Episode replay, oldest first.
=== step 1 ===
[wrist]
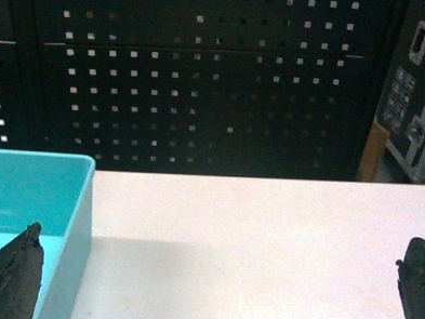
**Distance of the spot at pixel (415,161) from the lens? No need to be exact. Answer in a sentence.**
Looking through the camera, the spot at pixel (415,161) is about 65 inches away.

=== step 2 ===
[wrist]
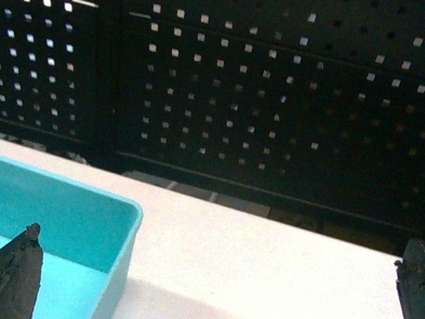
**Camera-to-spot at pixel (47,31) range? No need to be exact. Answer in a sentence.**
Looking through the camera, the spot at pixel (47,31) is about 27 inches away.

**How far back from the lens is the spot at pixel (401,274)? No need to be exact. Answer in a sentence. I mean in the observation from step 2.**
Along the camera's viewing axis, the spot at pixel (401,274) is 4 inches out.

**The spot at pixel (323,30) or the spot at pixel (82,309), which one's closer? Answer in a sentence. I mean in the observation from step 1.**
Between the spot at pixel (82,309) and the spot at pixel (323,30), the one closer to the camera is the spot at pixel (82,309).

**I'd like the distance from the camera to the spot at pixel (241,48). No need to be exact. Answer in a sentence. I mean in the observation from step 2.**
The camera sees the spot at pixel (241,48) at a depth of 26 inches.

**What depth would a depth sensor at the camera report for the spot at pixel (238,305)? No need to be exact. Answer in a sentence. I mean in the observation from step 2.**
From where the picture was taken, the spot at pixel (238,305) is about 16 inches away.

